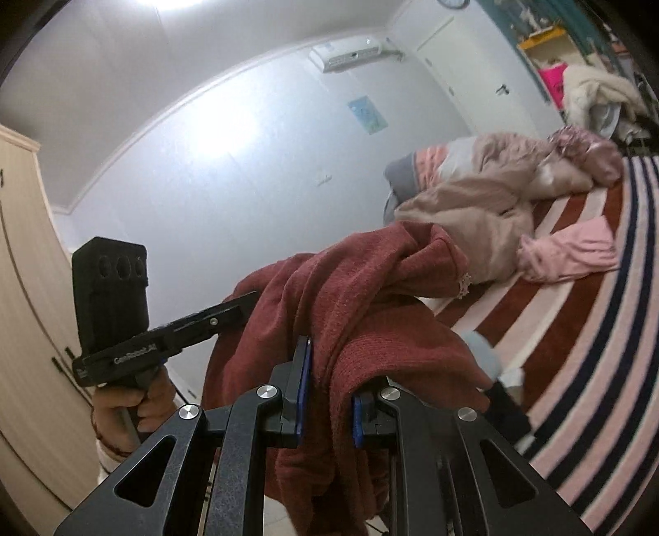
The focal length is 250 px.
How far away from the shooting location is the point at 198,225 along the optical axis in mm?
1901

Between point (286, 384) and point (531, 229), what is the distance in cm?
71.8

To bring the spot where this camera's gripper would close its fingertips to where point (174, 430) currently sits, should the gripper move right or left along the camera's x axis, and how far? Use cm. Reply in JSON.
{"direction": "left", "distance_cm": 4.7}

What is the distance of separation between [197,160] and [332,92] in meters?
1.50

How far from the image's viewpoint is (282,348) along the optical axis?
0.12m

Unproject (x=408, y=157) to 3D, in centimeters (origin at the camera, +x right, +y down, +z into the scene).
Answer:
(37.4, -54.2, 99.1)

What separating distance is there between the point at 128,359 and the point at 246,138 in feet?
7.60

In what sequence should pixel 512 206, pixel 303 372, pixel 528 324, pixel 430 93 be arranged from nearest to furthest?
pixel 303 372 → pixel 528 324 → pixel 512 206 → pixel 430 93

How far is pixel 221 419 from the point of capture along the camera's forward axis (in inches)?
2.64

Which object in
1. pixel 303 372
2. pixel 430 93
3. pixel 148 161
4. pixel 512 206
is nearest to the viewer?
pixel 303 372

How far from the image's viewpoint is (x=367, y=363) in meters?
0.09

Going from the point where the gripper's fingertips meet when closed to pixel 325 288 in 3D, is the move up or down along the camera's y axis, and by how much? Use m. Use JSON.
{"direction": "up", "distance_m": 0.032}

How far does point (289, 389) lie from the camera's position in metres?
0.08

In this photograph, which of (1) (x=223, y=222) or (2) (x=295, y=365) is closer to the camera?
(2) (x=295, y=365)

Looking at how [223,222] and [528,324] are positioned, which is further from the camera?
[223,222]

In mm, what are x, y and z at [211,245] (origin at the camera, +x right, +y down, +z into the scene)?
(-937, -284, 1948)

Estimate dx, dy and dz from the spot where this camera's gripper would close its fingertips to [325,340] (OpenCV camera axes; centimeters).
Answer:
(-0.1, -1.1, -2.4)

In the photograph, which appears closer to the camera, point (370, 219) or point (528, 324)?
point (528, 324)

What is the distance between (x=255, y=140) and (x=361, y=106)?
1166 mm

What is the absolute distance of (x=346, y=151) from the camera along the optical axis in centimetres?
217.7

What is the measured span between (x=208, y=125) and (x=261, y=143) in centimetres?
55.8

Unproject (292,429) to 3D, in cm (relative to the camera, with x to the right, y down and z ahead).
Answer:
(-1.0, 4.6, 6.8)

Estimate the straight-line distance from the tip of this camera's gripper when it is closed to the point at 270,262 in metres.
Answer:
2.02

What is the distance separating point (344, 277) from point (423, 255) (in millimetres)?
39

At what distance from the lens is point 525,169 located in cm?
55.0

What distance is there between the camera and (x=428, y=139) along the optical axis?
239.3 centimetres

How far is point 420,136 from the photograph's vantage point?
2.37 meters
